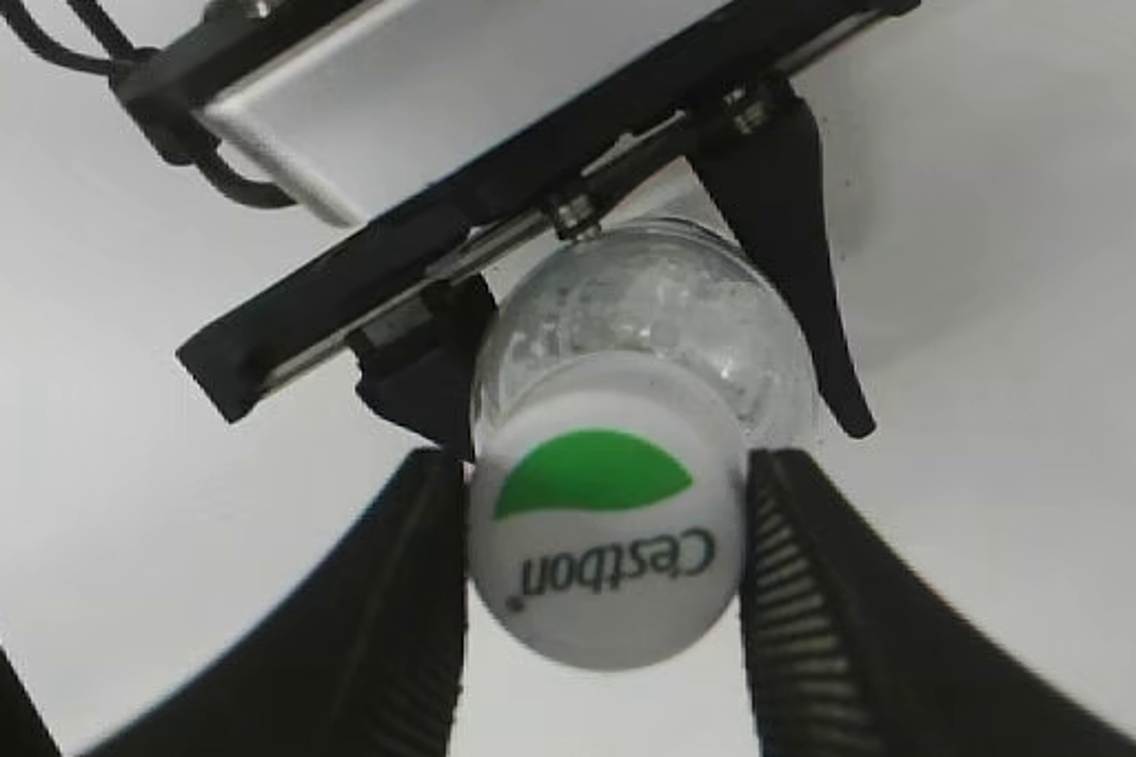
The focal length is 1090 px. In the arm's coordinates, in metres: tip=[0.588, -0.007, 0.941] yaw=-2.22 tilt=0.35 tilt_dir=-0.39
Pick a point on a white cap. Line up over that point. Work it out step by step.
White cap: pixel (602, 542)
Where the gripper would land: (609, 534)
Offset right in the picture ~ 0.000 m
Offset up in the picture ~ 0.003 m
Picture right, in the arm's axes = (cos(yaw), sin(yaw)) = (cos(-2.22), sin(-2.22)) = (-0.605, -0.797)
Picture up, in the arm's axes = (-sin(yaw), cos(yaw)) = (0.797, -0.605)
Move = offset right * picture right + offset up * picture up = 0.000 * (-0.605, -0.797) + 0.003 * (0.797, -0.605) = (0.002, -0.002) m
Target = tip + move = (0.588, -0.007) + (0.002, -0.002) = (0.590, -0.009) m
Distance to move = sqrt(0.002**2 + (-0.002)**2) = 0.003 m
Lined up to begin with (within 0.02 m)? 0.003 < 0.02, so yes
